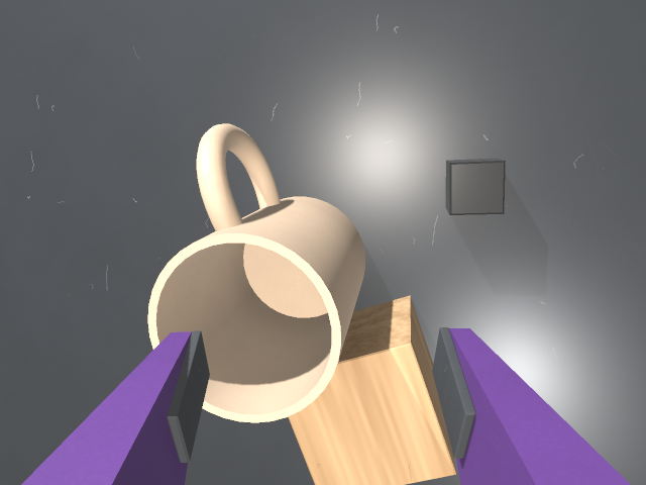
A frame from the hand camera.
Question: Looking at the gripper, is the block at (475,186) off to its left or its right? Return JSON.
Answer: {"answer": "right"}

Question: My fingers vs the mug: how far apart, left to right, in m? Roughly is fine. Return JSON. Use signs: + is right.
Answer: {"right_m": -0.03}

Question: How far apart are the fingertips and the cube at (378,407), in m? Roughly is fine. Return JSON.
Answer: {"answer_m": 0.08}

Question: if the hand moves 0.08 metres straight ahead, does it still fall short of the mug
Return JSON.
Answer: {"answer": true}

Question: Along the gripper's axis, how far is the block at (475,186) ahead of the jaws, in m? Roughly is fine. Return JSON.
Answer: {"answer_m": 0.09}

